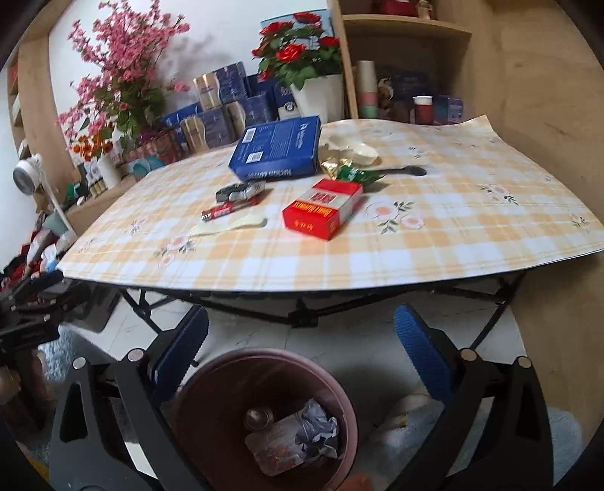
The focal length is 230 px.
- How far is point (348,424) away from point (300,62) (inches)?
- My estimate is 30.3 inches.
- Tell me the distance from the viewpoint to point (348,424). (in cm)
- Somewhere near 21.0 centimeters.
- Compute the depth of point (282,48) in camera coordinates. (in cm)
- Looks like 46.8 centimeters.
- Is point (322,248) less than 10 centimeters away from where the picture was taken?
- No.
